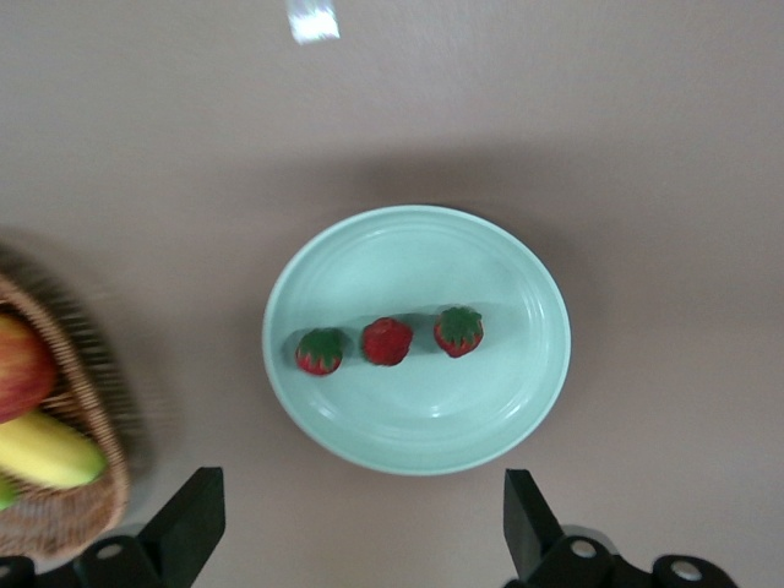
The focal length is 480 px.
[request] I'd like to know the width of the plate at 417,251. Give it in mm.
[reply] 195 millimeters.
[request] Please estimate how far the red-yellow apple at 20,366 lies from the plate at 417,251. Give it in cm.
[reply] 26 centimeters.
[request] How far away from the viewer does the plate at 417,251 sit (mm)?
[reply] 298 millimeters.
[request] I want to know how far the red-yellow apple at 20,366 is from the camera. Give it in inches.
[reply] 12 inches.
